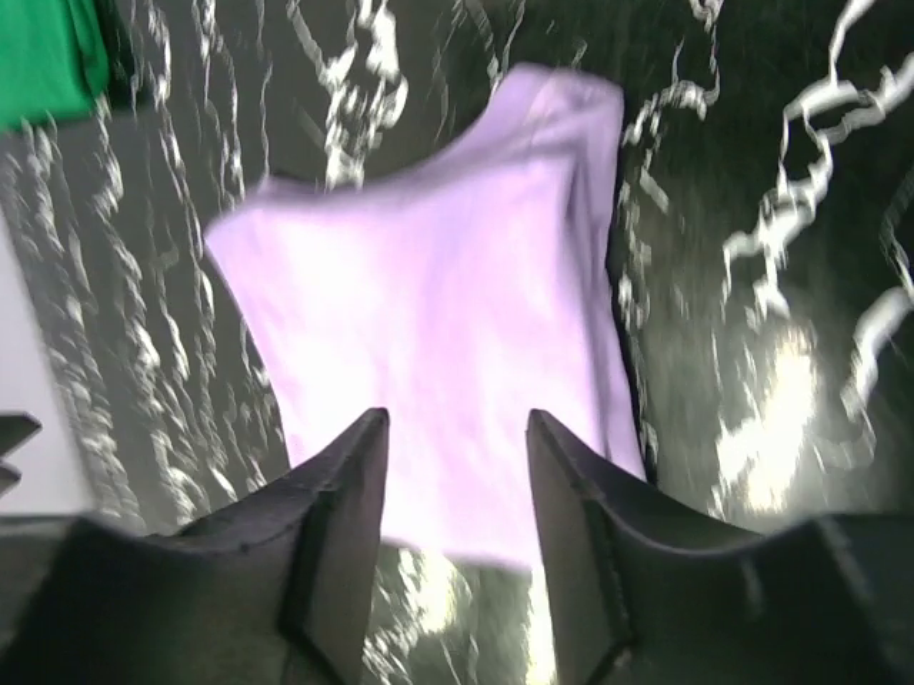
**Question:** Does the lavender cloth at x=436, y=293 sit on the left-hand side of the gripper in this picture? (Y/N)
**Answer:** Y

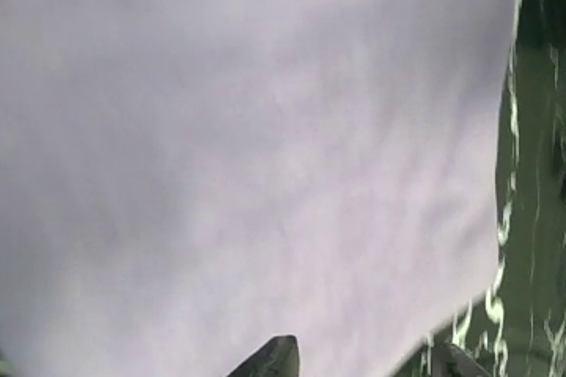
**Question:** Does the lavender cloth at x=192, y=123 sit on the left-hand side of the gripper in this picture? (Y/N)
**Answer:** Y

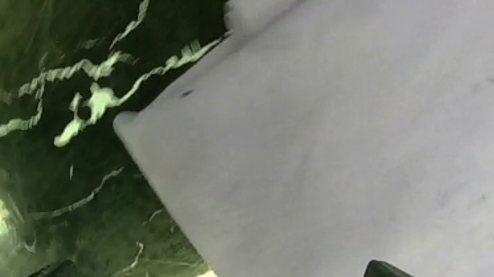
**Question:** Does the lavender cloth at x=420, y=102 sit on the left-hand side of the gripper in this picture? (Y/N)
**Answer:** N

